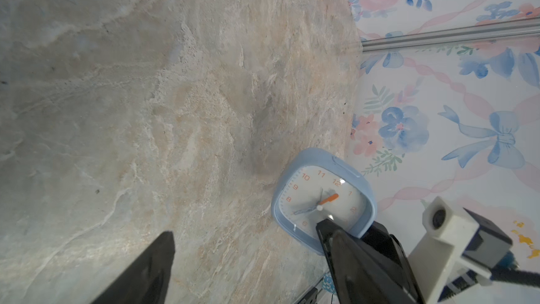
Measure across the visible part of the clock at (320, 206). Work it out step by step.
True span ≈ 10.2 cm
Opposite edges: (296, 239), (350, 166)
Span in pixels = √((350 − 296)² + (239 − 166)²) = 91 px
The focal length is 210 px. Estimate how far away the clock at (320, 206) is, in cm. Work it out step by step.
Depth = focal length × true span / span in pixels = 210 × 10.2 / 91 = 23.5 cm
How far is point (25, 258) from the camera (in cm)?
12.2
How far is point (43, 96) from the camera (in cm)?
12.3
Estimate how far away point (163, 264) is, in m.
0.085
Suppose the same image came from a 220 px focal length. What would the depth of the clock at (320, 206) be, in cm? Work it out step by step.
Depth = focal length × true span / span in pixels = 220 × 10.2 / 91 = 24.7 cm
